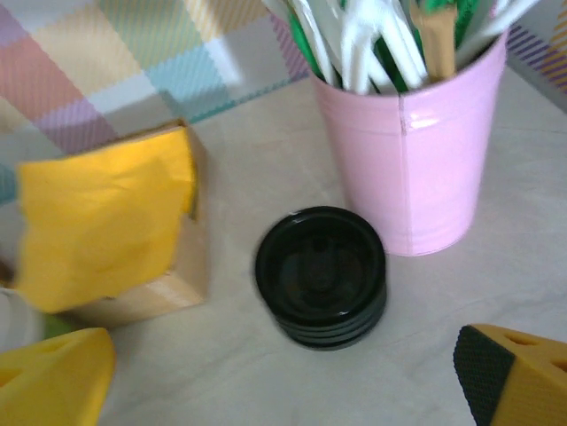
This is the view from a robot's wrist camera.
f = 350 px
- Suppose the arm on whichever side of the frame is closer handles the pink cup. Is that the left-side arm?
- No.
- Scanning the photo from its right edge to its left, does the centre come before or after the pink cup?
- After.
